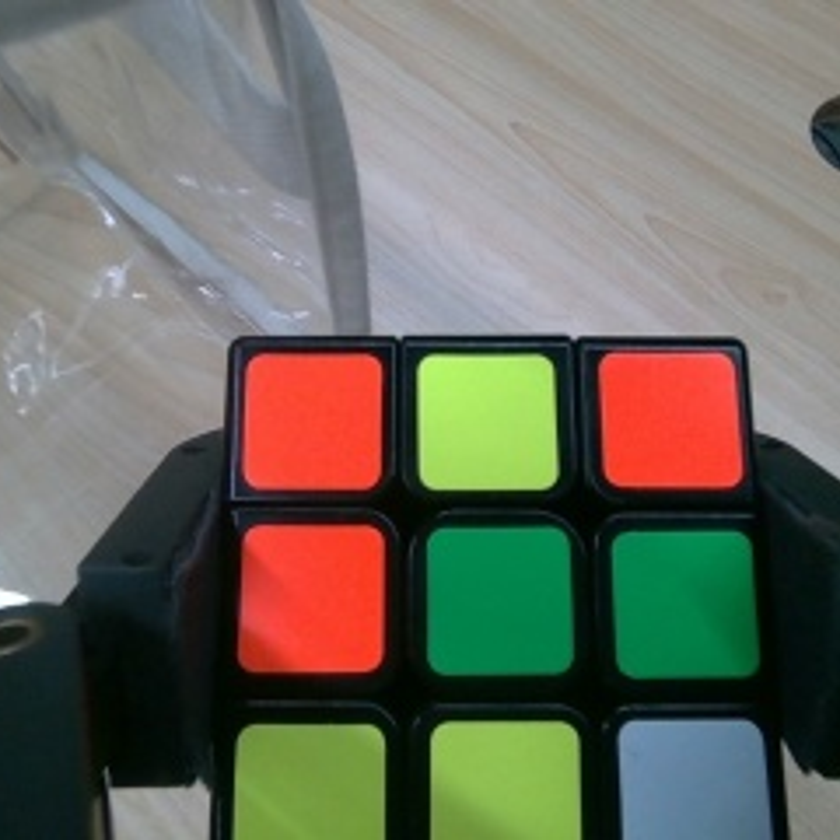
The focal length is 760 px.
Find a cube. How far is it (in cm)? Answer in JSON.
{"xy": [491, 579], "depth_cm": 7.8}
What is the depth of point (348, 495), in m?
0.08
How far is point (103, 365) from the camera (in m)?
0.30
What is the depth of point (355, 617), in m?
0.08
